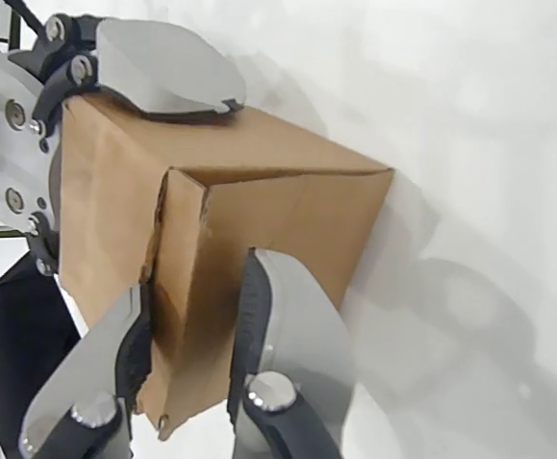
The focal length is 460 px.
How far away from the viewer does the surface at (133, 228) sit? I'd estimate 12.8cm.
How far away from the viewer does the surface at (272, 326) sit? I'd estimate 9.6cm.
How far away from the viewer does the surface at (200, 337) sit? I'd estimate 12.6cm.
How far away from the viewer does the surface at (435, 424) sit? I'd estimate 15.1cm.
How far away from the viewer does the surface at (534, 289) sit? I'd estimate 12.9cm.
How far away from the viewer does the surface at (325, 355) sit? I'd estimate 9.7cm.
